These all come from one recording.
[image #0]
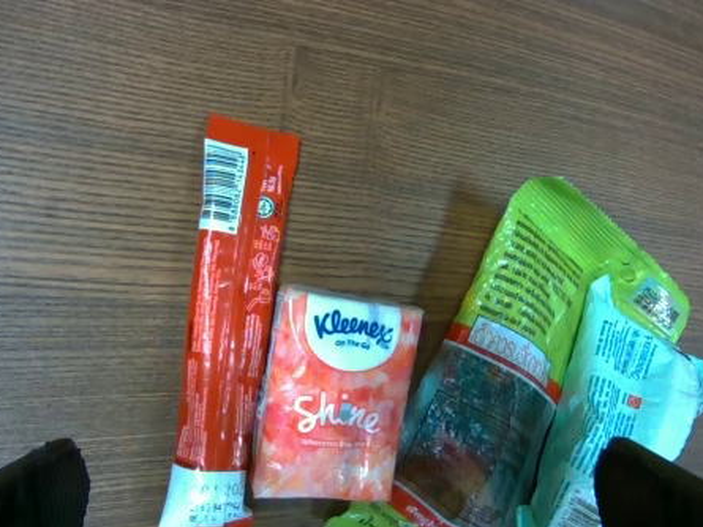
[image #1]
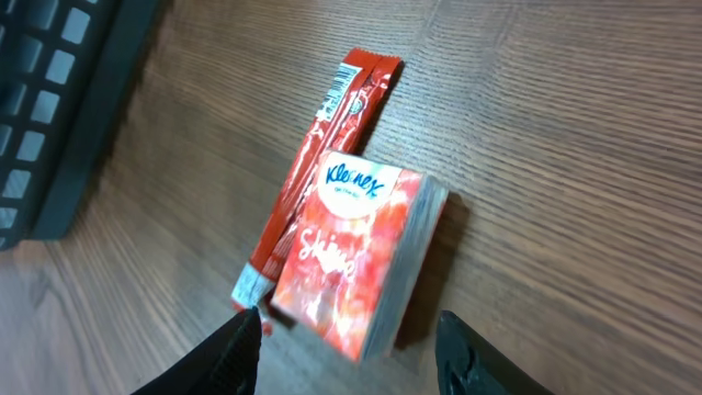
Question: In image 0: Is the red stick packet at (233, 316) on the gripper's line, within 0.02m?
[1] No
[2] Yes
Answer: 1

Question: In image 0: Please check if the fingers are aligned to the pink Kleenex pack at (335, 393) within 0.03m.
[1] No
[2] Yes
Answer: 1

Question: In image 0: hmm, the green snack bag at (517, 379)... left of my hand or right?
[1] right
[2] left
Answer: 1

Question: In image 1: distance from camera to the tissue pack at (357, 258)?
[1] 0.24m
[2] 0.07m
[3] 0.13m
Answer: 3

